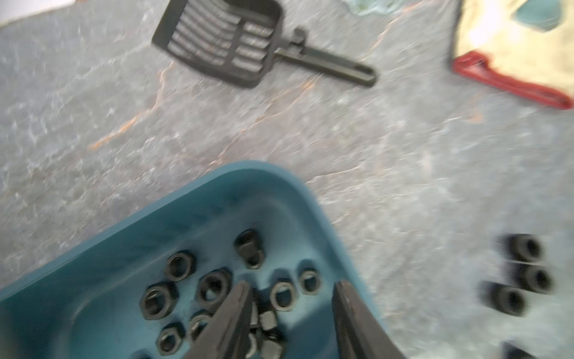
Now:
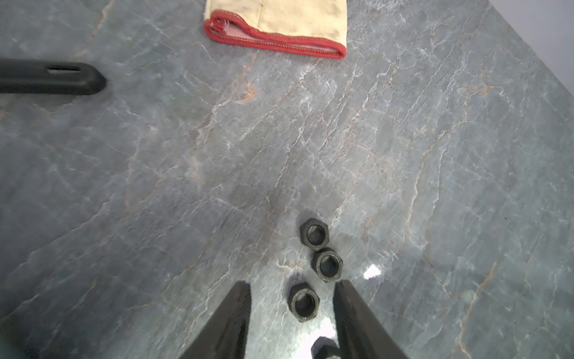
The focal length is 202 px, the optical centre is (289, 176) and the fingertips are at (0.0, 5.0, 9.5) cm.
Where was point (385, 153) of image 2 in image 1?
out of view
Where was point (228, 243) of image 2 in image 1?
[444, 224]
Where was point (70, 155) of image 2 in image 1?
[345, 123]
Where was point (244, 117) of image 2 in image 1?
[469, 133]
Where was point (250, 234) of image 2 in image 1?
[463, 225]
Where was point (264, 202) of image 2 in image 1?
[478, 205]
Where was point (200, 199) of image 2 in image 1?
[427, 183]
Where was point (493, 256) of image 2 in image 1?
out of view
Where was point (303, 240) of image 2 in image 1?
[514, 249]
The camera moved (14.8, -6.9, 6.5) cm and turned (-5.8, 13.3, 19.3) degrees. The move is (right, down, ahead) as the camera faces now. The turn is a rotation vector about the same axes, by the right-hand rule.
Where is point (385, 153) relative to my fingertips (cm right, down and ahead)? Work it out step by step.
Match in image 1: out of view, so can't triangulate
Depth ≈ 18.9 cm
Right of the camera ≈ 9.0 cm
Down from the camera ≈ -2.0 cm
From the fingertips = (right, down, depth) − fingertips = (9.0, -2.0, 18.9) − (0.0, 5.0, 9.5) = (9.0, -7.0, 9.4) cm
Would the fingertips close on that exact spot? no
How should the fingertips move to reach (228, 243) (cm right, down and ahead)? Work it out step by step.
Match in image 1: (444, 224)
Lens distortion: small
With the camera's turn undone = (444, 224) rotated by (5.8, -13.3, -19.3) degrees = (382, 159)
Shift in x = 382 − 228 = 154 px
Pixels from centre = 382 − 289 = 93 px
Depth = (focal length × move right − pixels from centre × move ahead) / shift = (202 × 14.8 − 93 × 6.5) / 154 = (2989.6 − 604.5) / 154 = 2385.1 / 154 = 15.5 cm
Right of the camera ≈ -4.6 cm
Down from the camera ≈ 4.8 cm
From the fingertips = (right, down, depth) − fingertips = (-4.6, 4.8, 15.5) − (0.0, 5.0, 9.5) = (-4.6, -0.2, 6.0) cm
Would the fingertips close on that exact spot? no
